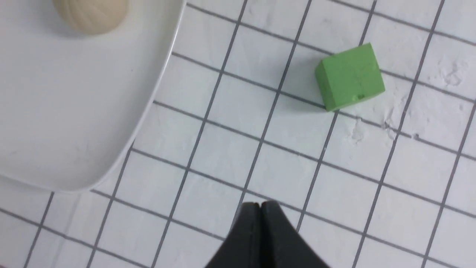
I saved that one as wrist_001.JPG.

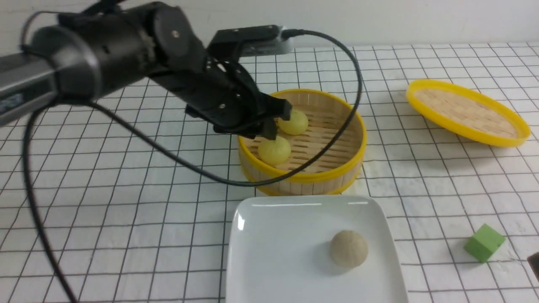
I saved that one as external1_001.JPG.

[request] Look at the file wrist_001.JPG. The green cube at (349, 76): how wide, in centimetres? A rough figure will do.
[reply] about 4 centimeters
